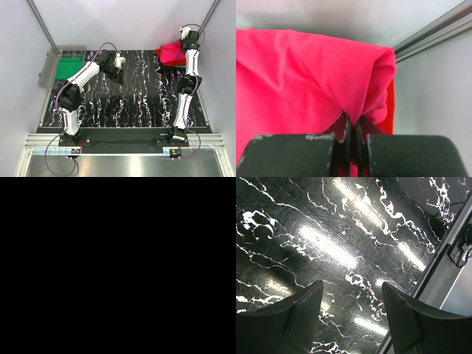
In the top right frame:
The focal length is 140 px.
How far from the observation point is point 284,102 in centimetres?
15.1

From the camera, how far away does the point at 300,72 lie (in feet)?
0.472

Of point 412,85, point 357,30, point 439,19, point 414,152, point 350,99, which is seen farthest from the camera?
point 412,85

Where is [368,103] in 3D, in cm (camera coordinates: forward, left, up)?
(11.5, -1.0, -1.1)

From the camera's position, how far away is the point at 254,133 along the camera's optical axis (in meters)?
0.147

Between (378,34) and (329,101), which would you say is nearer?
(329,101)

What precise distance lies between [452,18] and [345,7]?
0.141 metres

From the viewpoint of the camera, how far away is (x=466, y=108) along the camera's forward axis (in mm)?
182

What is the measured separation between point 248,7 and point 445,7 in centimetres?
25.4

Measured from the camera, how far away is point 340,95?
0.109 meters

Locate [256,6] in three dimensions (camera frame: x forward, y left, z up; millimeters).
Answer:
(186, 128, 109)

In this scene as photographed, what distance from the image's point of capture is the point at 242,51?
155 millimetres

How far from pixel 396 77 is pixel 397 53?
5.4cm

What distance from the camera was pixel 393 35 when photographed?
25.7 cm

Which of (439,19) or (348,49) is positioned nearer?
(348,49)

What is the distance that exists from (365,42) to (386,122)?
0.169m

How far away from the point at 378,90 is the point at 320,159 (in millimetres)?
91

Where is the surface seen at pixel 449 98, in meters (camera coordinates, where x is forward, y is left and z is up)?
(0.205, -0.135, -0.013)

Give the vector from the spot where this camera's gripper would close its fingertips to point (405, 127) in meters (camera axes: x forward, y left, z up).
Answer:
(0.142, -0.102, -0.057)

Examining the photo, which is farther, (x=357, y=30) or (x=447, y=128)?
(x=357, y=30)

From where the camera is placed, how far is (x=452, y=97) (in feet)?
0.658

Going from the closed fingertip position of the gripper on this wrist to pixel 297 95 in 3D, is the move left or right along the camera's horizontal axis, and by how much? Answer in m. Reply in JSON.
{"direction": "left", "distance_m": 0.057}

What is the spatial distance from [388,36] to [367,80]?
188 millimetres

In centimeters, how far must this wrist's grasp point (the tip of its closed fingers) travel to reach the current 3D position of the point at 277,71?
8.8

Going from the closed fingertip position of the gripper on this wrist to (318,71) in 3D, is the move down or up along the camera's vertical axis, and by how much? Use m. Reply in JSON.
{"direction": "up", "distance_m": 0.035}

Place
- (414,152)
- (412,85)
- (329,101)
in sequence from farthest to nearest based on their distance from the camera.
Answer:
(412,85) > (329,101) > (414,152)

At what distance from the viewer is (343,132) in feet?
0.268
